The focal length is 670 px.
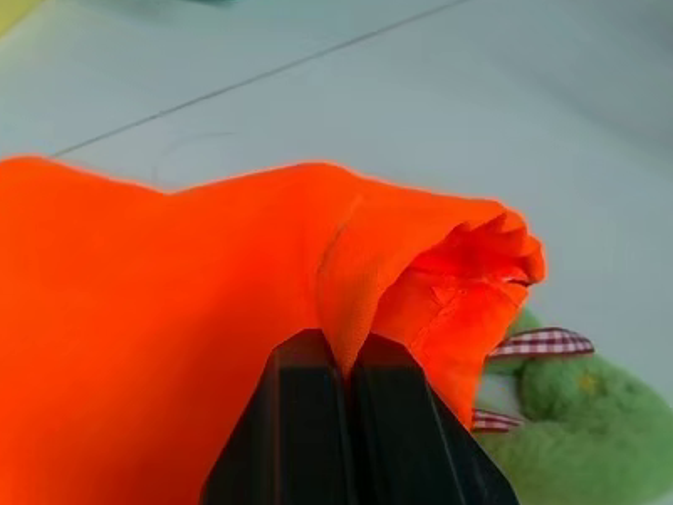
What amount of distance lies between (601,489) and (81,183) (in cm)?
17.9

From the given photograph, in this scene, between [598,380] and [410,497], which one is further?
[598,380]

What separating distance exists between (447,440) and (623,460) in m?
0.096

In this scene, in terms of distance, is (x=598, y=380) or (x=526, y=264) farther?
(x=598, y=380)

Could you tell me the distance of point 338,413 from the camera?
0.231 ft

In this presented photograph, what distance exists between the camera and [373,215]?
0.115 metres

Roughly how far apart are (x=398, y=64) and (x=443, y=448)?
0.263m

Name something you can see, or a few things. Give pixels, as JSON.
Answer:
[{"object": "orange pouch", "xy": [34, 385]}]

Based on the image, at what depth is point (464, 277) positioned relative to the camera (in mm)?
123

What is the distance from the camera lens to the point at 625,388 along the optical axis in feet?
0.527

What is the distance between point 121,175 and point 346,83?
108 millimetres

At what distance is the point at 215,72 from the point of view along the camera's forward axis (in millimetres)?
306

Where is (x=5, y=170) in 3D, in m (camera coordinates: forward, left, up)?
(0.223, 0.115, 0.029)

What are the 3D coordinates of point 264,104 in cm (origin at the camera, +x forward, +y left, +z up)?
(28.3, 3.1, 6.2)

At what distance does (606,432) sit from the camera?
0.491ft

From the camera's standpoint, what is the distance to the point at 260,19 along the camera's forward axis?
1.142 feet

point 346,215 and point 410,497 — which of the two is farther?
point 346,215

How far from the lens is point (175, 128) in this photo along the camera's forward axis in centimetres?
27.0
